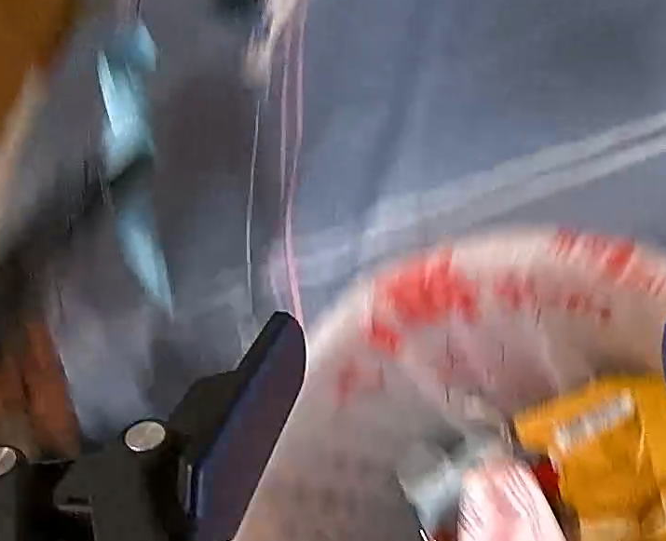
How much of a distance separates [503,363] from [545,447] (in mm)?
49

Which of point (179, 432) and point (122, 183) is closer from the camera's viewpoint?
point (179, 432)

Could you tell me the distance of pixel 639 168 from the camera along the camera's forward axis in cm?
24.8

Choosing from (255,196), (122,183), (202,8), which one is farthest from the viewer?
(202,8)

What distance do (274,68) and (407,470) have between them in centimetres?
33.8

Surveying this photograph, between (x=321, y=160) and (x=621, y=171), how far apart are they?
0.200 meters

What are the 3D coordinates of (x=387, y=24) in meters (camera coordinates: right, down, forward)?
(0.036, -0.183, 0.403)

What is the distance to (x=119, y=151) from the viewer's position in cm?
30.5

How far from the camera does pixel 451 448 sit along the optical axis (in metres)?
0.336

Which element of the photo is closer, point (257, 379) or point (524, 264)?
point (257, 379)

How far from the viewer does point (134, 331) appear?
0.443m

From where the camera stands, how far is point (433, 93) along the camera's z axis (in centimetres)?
34.5

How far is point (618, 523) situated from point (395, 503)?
0.156 m

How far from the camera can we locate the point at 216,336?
38.5 centimetres

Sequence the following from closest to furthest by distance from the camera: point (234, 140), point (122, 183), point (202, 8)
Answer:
point (122, 183), point (234, 140), point (202, 8)

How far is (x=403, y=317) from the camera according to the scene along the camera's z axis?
0.906 ft

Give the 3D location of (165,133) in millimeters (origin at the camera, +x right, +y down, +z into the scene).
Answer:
(-172, -127, 546)

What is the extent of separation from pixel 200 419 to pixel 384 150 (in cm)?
28.1

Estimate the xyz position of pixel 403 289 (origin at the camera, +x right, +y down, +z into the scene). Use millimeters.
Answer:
(32, 8, 262)

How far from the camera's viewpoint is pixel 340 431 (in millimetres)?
309

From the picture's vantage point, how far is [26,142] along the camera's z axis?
868 millimetres

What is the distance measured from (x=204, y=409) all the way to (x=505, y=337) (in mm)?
199

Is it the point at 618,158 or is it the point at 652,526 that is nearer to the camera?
the point at 652,526
